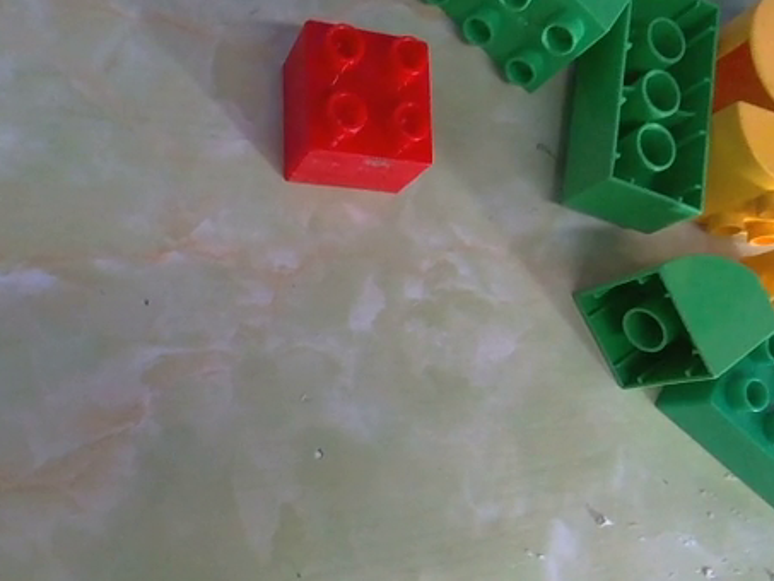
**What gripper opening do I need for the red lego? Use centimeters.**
about 3.5 cm

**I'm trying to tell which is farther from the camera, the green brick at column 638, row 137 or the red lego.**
the green brick

